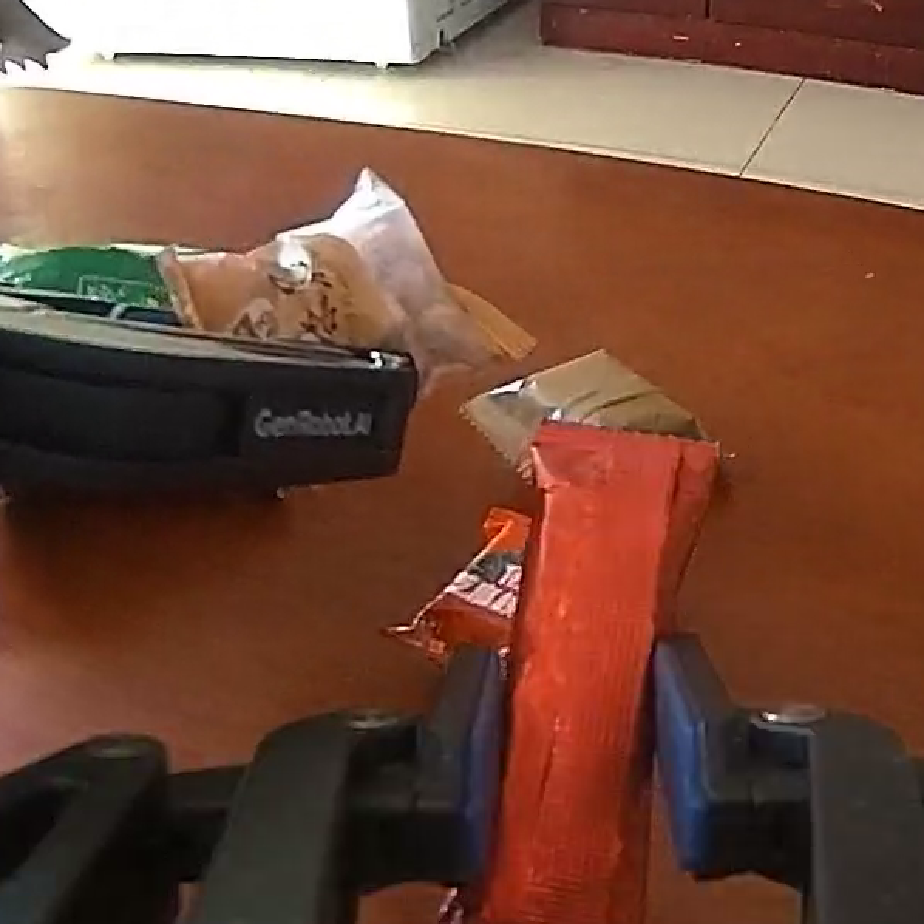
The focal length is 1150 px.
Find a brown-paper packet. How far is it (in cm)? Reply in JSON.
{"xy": [589, 390], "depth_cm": 35.4}
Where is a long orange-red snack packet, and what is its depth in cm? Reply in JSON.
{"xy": [553, 906], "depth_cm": 10.8}
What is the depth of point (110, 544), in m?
0.347
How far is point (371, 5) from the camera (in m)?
1.983
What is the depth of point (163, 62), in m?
2.247
